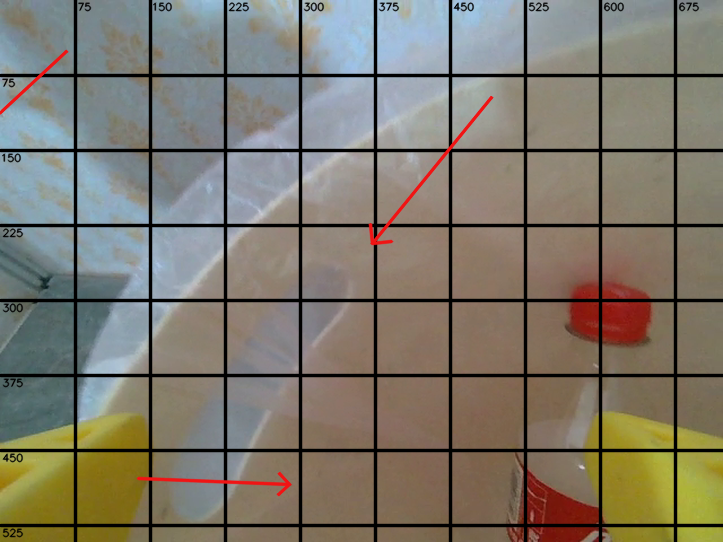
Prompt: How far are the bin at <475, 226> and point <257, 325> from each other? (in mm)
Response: My estimate is 80 millimeters.

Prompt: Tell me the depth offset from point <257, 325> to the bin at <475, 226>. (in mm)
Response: 23 millimeters farther.

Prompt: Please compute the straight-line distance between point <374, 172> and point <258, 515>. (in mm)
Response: I get 113 millimeters.

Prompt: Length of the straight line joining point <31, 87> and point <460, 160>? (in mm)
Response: Just about 429 millimeters.

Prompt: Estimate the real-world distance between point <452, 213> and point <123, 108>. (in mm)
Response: Estimated: 349 millimeters.

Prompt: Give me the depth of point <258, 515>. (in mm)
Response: About 138 millimeters.

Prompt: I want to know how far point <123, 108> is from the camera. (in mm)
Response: The depth is 375 millimeters.

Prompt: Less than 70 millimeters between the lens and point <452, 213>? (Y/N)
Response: N.

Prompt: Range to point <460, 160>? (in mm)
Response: Close to 138 millimeters.

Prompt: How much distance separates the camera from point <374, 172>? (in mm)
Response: Roughly 132 millimeters.

